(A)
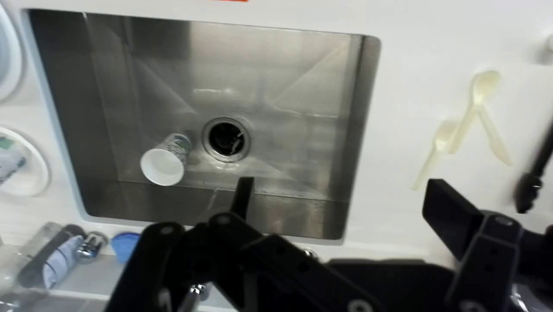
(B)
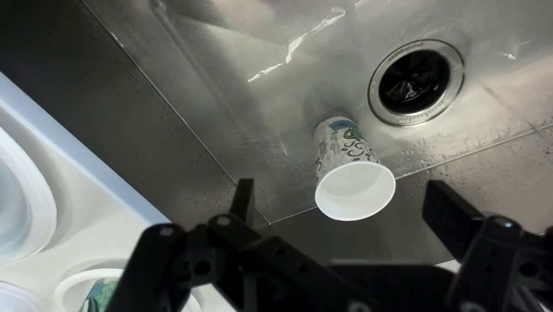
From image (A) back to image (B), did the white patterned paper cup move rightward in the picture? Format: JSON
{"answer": "yes"}
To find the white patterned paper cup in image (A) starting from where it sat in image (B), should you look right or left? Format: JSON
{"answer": "left"}
